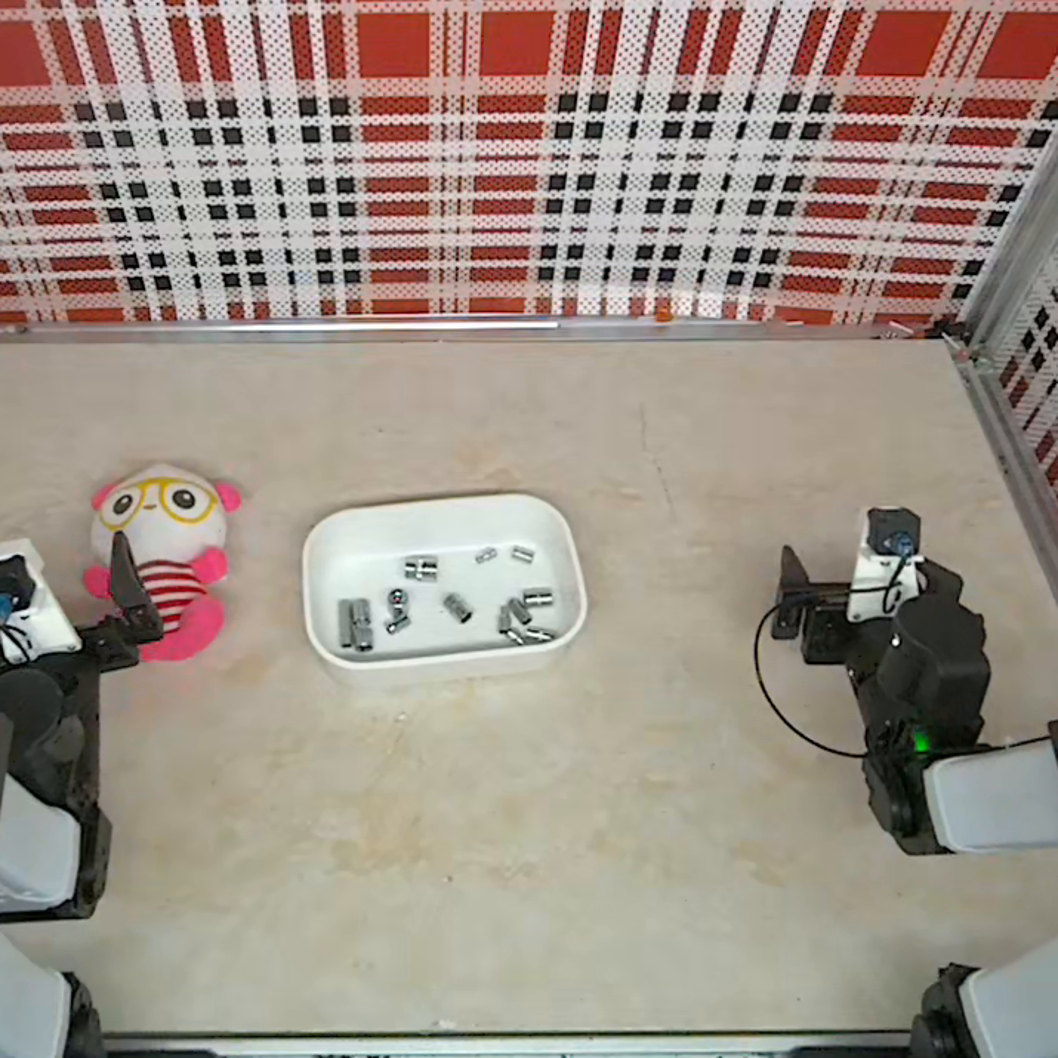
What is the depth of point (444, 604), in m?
1.00
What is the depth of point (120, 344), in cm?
126.7
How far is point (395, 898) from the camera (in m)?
0.85
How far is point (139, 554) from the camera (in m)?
0.97
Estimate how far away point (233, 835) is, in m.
0.88
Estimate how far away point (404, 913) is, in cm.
84.3
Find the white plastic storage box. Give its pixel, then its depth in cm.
(391, 580), 101.7 cm
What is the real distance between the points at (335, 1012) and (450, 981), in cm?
8.9
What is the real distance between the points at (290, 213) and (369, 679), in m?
0.52
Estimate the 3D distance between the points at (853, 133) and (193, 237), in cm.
70.5
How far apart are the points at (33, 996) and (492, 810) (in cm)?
39.2
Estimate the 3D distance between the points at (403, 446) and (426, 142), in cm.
31.3
